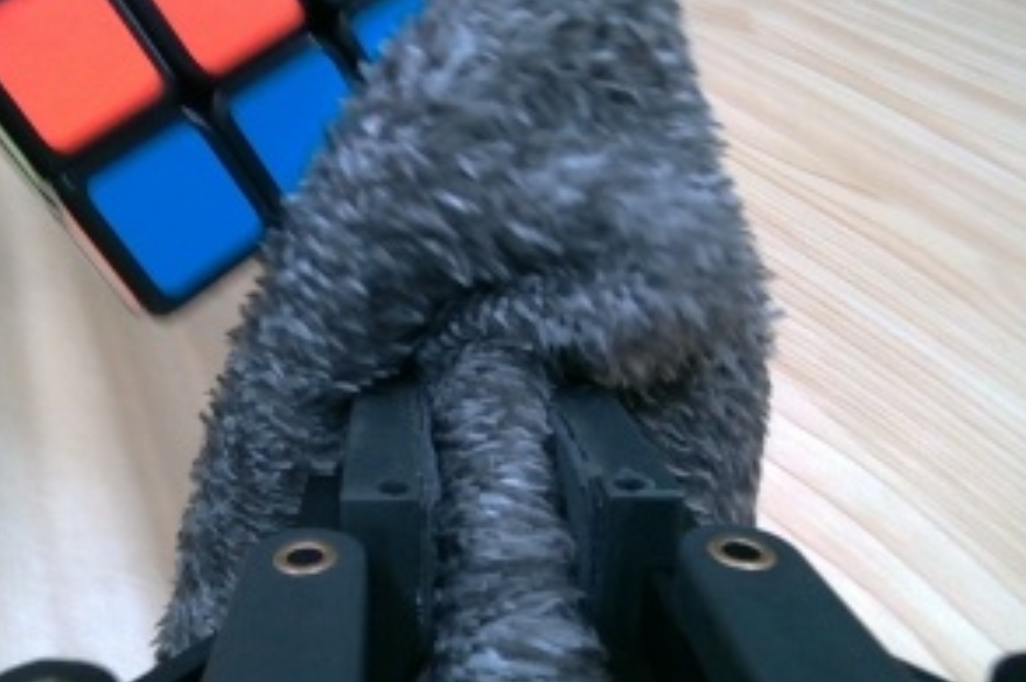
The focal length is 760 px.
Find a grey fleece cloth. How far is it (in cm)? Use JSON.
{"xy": [509, 253], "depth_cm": 9.2}
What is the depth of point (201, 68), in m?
0.145
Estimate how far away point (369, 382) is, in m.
0.096
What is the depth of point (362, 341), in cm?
9.4
